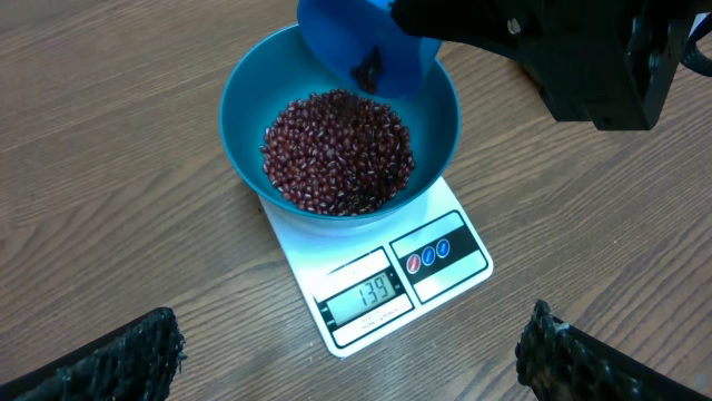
Query: Which is the closer one to the gripper tips, the blue bowl at pixel [280, 72] or the white scale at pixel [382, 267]? Tell me briefly.
Result: the white scale
Query: Is the pointing axis of your fingers within 0.03 meters of the small blue scoop? (yes/no)
Result: no
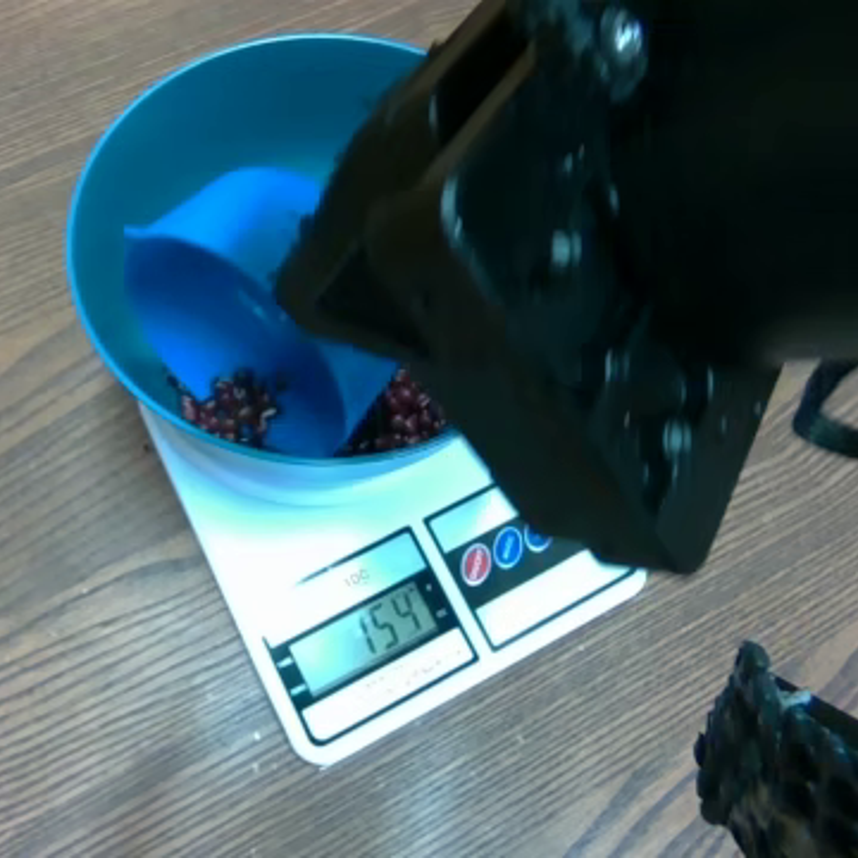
Query: Which is the closer one to the gripper tips, the white scale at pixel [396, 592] or the bowl at pixel [265, 106]? Tell me briefly.
Result: the white scale
Query: Is the pointing axis of your fingers within 0.03 meters of the scoop? (yes/no)
Result: no
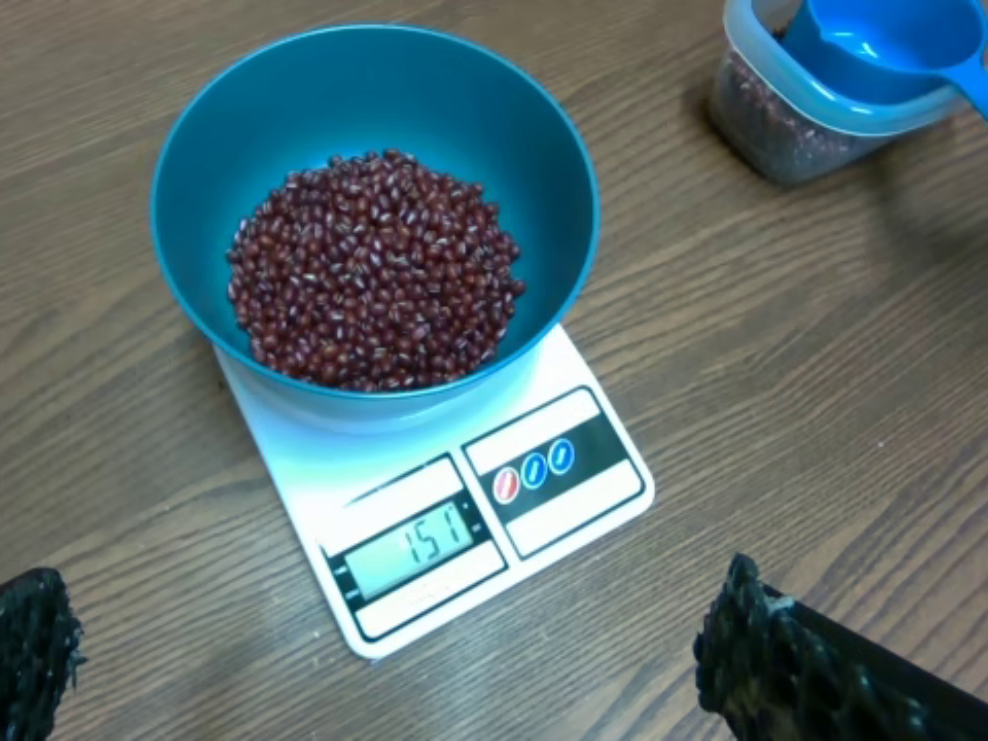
Query: Which is the closer one to the gripper tips, the round bright blue bowl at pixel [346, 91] or the display at pixel [429, 538]? Tell me briefly.
Result: the display
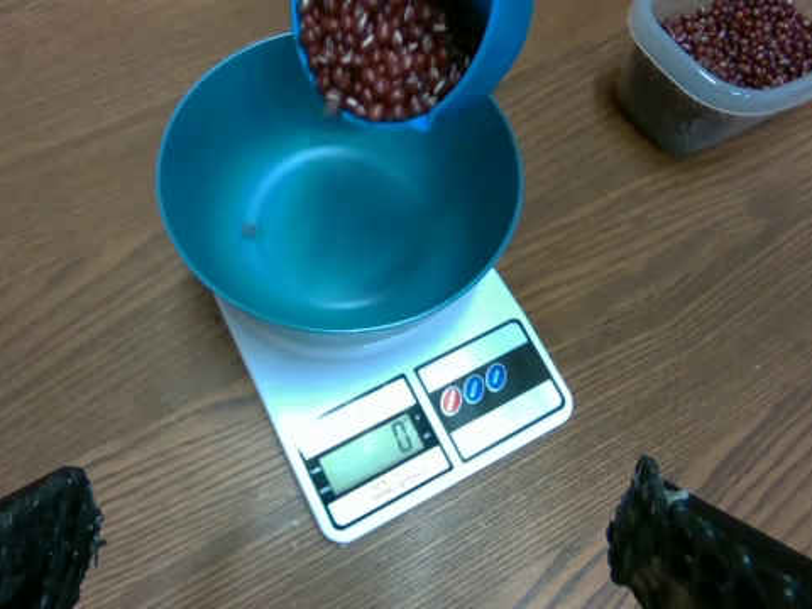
Query: Which is the closer one to the gripper tips, the blue scoop at pixel [471, 92] or the white scale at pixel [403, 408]? Tell me briefly.
Result: the blue scoop
